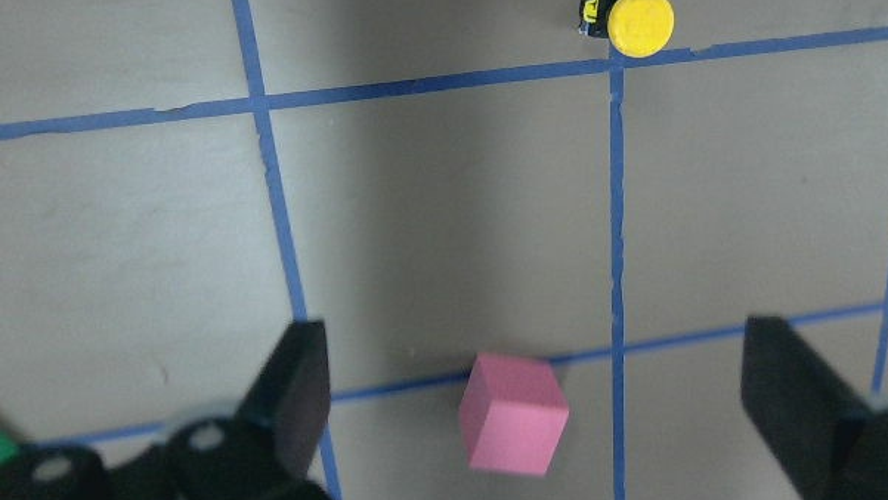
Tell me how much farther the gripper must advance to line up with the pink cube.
11.3 inches.
